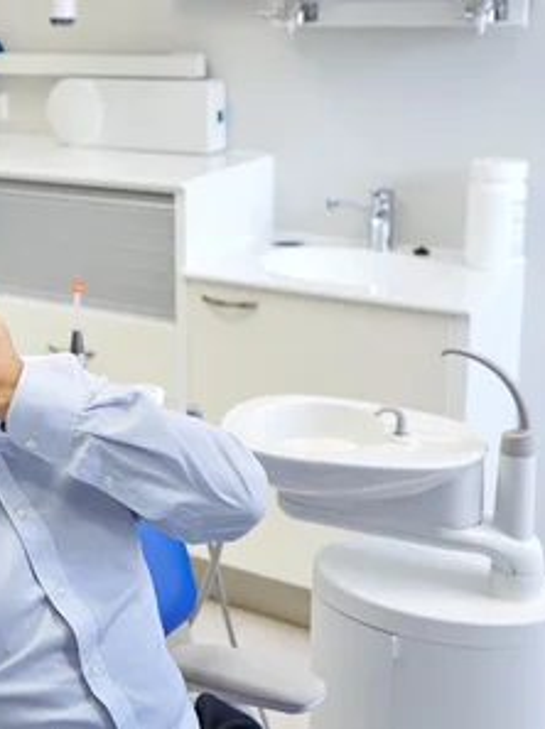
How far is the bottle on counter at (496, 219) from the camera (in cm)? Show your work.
Endpoints: (499, 157), (492, 268)
True size ≈ 23.6 cm
Apparent size = √((499 − 492)² + (268 − 157)²) = 111 px
Focal length ≈ 1230 px
Depth = focal length × true size / apparent size = 1230 × 23.6 / 111 = 261.5 cm
